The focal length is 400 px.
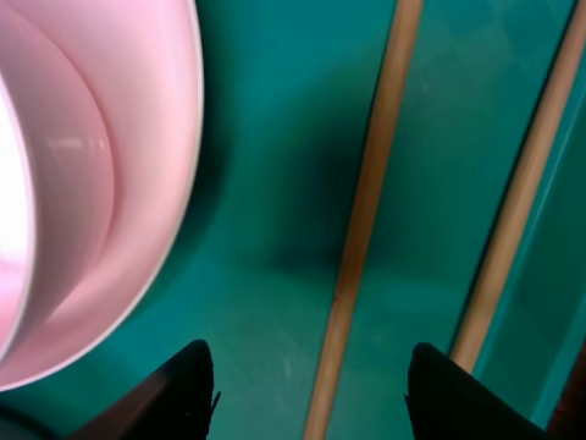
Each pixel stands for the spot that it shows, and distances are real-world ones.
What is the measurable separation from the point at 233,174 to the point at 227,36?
0.040m

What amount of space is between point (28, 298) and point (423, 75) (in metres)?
0.109

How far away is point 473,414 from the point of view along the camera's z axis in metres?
0.060

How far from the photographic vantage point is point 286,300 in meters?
0.127

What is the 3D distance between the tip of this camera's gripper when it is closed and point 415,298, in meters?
0.044

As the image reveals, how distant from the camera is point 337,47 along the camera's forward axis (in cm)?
11.1

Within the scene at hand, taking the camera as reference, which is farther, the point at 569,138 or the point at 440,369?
the point at 569,138

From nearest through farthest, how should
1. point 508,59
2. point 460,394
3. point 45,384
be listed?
point 460,394 < point 508,59 < point 45,384

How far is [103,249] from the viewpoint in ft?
0.388

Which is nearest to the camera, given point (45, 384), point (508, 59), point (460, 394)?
point (460, 394)

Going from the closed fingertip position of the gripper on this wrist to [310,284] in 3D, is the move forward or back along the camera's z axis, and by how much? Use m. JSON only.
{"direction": "forward", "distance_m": 0.030}

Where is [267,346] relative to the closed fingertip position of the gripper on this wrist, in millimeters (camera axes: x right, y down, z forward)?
(-12, 7, 36)

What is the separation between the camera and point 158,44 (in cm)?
10.6

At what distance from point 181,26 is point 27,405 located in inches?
5.75

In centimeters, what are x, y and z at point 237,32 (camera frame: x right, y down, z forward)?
(-1.6, -5.4, 11.4)

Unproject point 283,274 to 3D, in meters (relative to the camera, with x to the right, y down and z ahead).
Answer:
(-0.003, 0.017, 0.126)

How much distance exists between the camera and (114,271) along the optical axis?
118mm

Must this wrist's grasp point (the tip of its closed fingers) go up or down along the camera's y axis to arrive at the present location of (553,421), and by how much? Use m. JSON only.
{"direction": "down", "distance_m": 0.028}

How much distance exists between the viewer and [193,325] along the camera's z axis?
13.4 centimetres

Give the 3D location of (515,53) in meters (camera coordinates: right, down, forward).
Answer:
(0.061, -0.045, 0.104)

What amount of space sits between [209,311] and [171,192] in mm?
43

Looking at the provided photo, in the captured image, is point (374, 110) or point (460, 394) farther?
point (374, 110)

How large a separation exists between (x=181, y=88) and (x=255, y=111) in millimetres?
22

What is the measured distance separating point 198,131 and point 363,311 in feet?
0.237

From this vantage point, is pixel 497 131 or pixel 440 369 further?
pixel 497 131

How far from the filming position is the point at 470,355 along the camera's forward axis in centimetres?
11.8

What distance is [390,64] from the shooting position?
108 mm
